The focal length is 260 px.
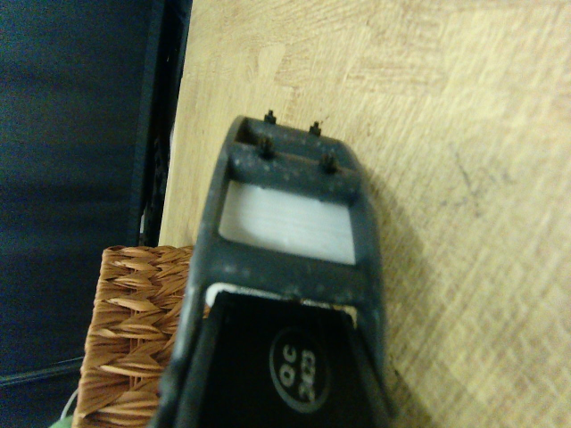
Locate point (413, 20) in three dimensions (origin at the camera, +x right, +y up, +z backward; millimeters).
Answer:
(39, 49, -74)

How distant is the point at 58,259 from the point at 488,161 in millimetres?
658

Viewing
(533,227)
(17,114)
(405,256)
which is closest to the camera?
(533,227)

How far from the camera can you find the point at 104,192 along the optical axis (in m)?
0.50

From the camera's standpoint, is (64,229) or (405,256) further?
(64,229)

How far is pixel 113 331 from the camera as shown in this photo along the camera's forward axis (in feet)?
0.51

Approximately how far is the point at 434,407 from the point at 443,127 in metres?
0.07

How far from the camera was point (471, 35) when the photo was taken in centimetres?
6.0

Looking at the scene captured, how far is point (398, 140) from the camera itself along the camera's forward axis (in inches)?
2.94

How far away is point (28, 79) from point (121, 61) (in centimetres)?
14.7

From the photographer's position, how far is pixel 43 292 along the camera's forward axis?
1.623ft

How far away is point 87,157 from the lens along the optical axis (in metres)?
0.47

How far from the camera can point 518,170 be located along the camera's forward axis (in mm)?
51

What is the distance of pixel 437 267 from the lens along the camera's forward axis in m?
0.06

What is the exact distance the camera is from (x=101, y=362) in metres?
0.14

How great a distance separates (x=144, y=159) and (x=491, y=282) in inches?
21.94

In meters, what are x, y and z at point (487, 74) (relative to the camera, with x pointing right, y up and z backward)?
(0.047, 0.026, -0.057)

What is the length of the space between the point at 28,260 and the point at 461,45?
26.50 inches

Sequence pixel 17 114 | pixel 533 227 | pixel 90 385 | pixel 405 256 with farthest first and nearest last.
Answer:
pixel 17 114 > pixel 90 385 > pixel 405 256 > pixel 533 227

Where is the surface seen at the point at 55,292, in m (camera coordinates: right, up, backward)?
(-0.440, -0.201, -0.506)

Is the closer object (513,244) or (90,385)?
(513,244)

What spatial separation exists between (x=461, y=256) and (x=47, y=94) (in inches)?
22.99

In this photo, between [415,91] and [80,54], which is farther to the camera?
[80,54]
